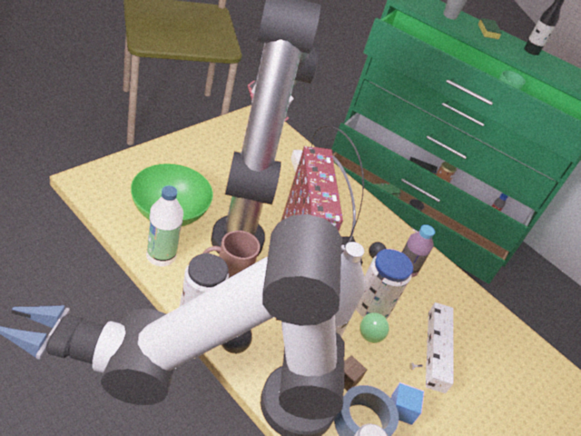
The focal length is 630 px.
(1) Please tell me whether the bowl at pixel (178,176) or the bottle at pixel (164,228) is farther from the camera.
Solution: the bowl
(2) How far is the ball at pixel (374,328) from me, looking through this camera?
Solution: 1.26 m
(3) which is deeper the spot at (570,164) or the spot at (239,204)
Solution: the spot at (570,164)
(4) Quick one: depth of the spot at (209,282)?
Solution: 1.15 m
